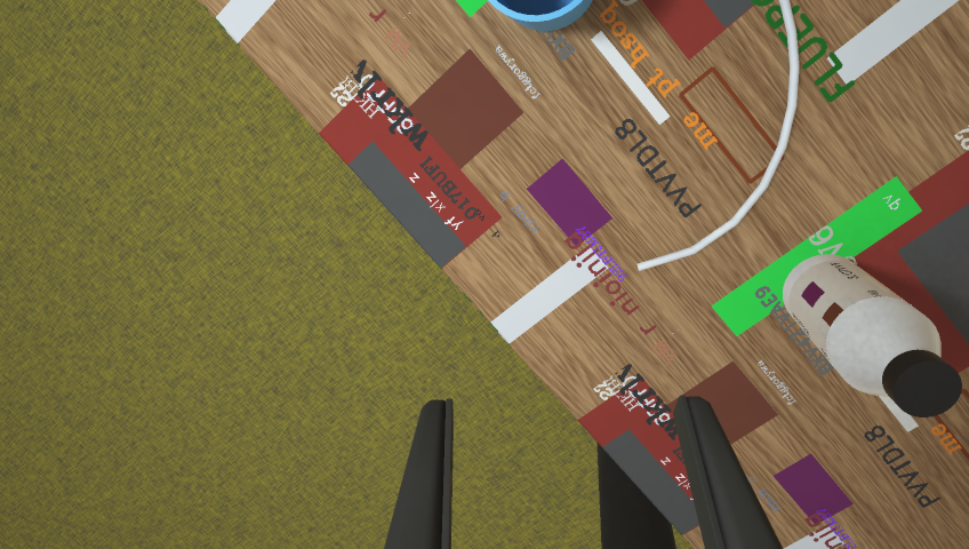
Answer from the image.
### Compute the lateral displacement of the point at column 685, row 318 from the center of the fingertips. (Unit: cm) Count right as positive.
+13.1

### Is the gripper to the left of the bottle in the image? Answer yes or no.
yes

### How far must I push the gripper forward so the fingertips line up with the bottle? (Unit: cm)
14.3

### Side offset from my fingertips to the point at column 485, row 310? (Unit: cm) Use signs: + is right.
-1.1

